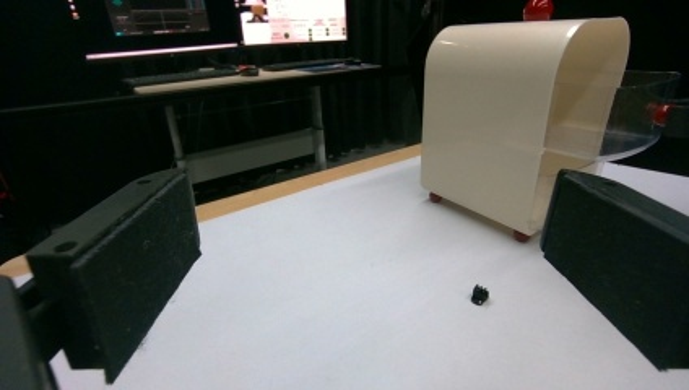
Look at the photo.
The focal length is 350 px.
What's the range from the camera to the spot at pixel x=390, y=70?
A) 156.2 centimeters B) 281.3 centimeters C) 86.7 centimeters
A
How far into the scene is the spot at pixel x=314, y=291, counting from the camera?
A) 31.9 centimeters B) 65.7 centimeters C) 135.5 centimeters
A
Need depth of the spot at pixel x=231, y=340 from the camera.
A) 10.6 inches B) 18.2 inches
A
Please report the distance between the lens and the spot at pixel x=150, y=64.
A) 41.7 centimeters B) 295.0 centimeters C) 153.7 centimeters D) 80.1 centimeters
C
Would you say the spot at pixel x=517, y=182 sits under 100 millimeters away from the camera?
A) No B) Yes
A
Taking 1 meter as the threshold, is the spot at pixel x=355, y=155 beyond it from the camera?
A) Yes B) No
A
